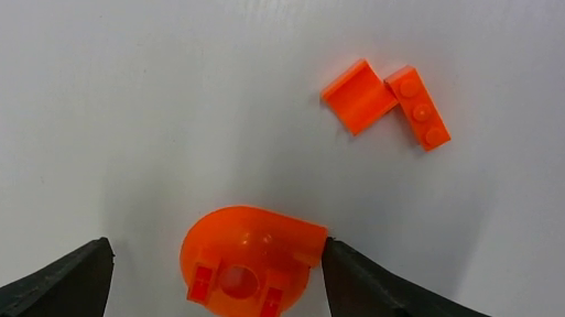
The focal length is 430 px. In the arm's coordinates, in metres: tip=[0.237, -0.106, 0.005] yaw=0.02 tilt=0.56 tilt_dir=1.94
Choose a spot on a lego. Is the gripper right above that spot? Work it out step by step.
Lego: at (359, 98)
Spot straight below the gripper: (215, 252)
Error right in the image ~ 0.043 m
Error up in the image ~ 0.053 m
Image right, in the arm's axes = (cos(yaw), sin(yaw)) = (cos(0.02), sin(0.02)) = (1.000, 0.020)
Image up, in the arm's axes = (-sin(yaw), cos(yaw)) = (-0.020, 1.000)
Move = error right * image right + error up * image up = 0.043 * (1.000, 0.020) + 0.053 * (-0.020, 1.000) = (0.042, 0.054) m
Target = tip + move = (0.237, -0.106) + (0.042, 0.054) = (0.279, -0.052) m
Length of the move = sqrt(0.042**2 + 0.054**2) = 0.068 m
Lined up (within 0.02 m)? 0.068 >= 0.02, so no
